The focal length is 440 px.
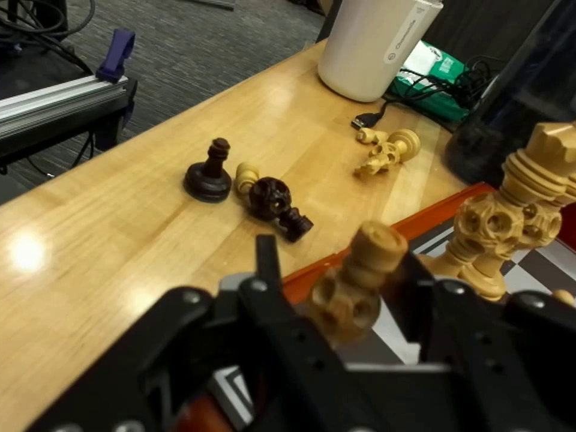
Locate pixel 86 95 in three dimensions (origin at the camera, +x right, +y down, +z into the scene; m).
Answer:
(-0.228, -0.136, 0.480)

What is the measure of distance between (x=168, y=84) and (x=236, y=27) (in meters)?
1.414

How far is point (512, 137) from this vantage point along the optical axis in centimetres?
41.2

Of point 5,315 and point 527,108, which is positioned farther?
point 527,108

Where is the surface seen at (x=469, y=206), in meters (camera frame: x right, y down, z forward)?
(0.088, -0.005, 0.224)

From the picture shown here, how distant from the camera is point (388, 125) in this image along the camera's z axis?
48.6 centimetres

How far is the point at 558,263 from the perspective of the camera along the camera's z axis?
1.111 feet

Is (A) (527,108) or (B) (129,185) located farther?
(A) (527,108)

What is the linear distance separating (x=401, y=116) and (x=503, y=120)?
0.419 feet

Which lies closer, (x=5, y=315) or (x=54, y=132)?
(x=5, y=315)

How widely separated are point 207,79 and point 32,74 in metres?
2.264

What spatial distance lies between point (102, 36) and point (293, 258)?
9.057 ft

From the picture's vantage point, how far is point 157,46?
2.733 meters

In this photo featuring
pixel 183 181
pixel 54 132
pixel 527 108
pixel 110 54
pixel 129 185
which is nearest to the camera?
pixel 129 185

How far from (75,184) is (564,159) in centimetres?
23.8

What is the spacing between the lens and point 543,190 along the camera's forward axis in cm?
20.2

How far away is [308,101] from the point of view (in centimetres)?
45.3

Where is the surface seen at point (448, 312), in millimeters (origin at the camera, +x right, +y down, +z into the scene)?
(41, 25, 116)

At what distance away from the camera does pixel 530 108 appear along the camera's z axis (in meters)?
0.397

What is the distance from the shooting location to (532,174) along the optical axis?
203 millimetres

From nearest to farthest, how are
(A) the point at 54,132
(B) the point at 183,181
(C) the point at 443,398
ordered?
1. (C) the point at 443,398
2. (B) the point at 183,181
3. (A) the point at 54,132

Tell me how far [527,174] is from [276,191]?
0.423ft

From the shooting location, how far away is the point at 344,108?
0.475 m
